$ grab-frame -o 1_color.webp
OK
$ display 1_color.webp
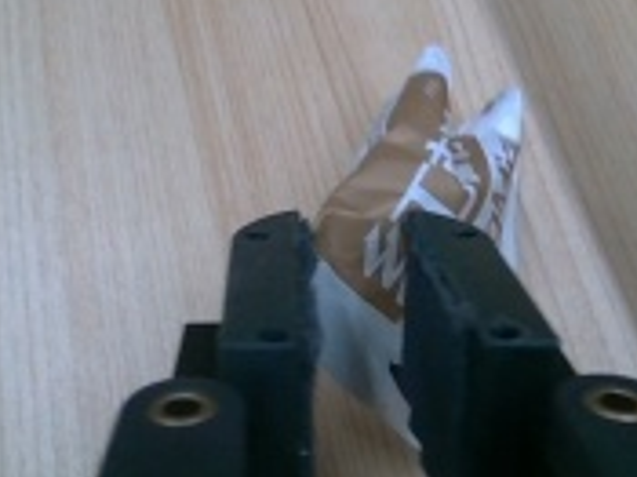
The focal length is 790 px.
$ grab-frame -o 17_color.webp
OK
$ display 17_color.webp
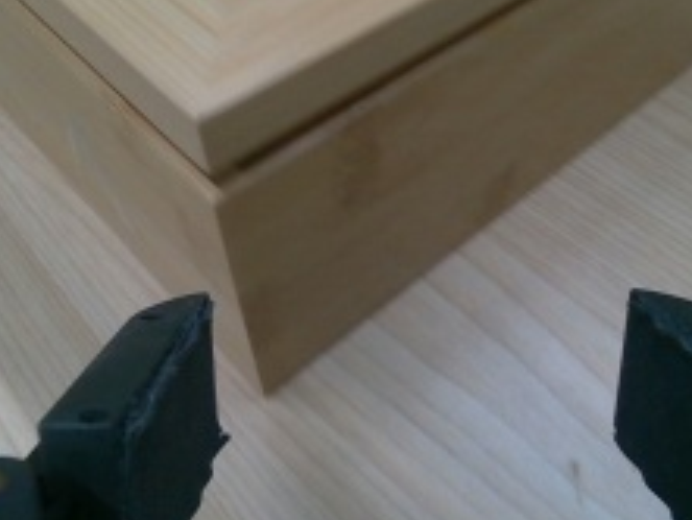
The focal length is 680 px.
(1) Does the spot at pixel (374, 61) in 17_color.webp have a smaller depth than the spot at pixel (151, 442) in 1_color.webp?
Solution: no
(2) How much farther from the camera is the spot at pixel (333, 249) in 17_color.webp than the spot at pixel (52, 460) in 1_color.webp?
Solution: 27 mm
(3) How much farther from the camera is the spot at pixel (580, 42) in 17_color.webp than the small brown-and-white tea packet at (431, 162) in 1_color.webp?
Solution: 66 mm
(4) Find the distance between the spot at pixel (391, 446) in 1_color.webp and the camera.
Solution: ~112 mm
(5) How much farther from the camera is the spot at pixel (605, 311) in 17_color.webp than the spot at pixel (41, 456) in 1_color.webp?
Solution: 64 mm
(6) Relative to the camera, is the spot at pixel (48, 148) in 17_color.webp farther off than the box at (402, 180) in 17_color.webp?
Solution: yes
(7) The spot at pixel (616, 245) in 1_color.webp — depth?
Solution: ~137 mm
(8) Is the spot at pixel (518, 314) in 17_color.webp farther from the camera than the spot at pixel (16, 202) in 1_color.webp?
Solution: yes
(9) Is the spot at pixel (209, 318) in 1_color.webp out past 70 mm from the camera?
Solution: yes
